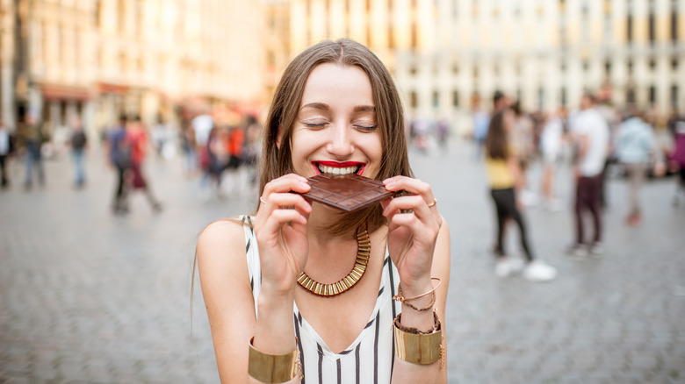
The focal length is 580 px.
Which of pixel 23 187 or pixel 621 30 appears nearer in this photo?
pixel 23 187

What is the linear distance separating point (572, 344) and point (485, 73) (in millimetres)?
73465

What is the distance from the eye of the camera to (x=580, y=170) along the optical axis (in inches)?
297

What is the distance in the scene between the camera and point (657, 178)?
1583 centimetres

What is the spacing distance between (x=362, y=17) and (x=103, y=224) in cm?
6986

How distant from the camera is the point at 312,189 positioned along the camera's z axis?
155cm

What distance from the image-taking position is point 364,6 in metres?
75.2

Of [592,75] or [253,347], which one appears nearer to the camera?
[253,347]

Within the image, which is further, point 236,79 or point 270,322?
point 236,79

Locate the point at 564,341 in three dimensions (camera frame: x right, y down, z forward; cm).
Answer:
(170, 115, 447)

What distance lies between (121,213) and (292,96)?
401 inches

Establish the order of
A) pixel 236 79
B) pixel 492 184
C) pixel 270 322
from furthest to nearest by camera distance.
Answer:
pixel 236 79 → pixel 492 184 → pixel 270 322

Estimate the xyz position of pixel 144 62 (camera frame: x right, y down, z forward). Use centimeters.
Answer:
(-1445, -945, 4253)

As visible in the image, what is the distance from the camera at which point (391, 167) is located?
6.24 ft

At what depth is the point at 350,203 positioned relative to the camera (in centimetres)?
147

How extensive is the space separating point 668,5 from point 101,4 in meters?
63.9

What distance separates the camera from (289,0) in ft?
259

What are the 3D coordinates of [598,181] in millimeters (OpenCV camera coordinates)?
(3292, -130, 7496)

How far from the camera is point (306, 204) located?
4.96 ft

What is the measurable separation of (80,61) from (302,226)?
38.6 meters

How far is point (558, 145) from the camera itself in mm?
12836

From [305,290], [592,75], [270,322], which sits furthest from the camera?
[592,75]

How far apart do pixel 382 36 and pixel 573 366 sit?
2938 inches
